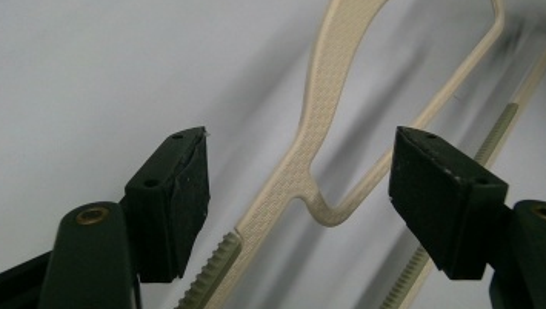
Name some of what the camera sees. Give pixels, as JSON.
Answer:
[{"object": "hanger", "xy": [316, 122]}]

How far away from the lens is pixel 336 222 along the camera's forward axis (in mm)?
156

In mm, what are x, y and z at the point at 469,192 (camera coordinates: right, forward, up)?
(43, 72, -8)

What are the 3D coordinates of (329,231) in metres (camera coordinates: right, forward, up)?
(0.027, 0.158, -0.036)

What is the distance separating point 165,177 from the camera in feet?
0.25

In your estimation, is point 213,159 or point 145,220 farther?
point 213,159

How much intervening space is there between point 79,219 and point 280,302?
95 millimetres

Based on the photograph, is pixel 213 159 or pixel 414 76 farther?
pixel 414 76

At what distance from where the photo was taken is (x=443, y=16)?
0.25 m

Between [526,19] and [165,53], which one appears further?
[526,19]

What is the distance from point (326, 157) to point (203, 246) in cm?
7.5

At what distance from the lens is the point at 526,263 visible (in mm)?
60

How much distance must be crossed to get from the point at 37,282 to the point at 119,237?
0.059ft

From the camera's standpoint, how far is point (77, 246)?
63 mm

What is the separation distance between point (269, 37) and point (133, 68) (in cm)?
8.0

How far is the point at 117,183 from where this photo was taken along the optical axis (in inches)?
5.76

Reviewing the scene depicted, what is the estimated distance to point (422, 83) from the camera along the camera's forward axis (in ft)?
0.69

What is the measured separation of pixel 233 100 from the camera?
0.18m
